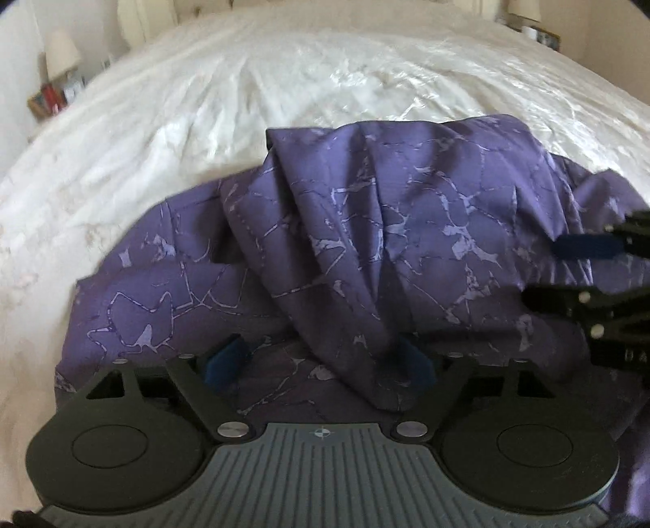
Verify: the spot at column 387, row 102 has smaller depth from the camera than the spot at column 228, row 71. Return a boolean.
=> true
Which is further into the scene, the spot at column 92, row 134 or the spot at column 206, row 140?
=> the spot at column 92, row 134
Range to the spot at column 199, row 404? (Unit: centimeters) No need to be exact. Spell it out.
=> seven centimetres
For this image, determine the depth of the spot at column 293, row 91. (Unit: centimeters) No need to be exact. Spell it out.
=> thirty-two centimetres
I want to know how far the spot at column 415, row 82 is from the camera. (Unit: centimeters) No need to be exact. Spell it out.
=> thirty-two centimetres
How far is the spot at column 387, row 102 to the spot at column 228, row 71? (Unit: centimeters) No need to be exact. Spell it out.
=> twenty-eight centimetres
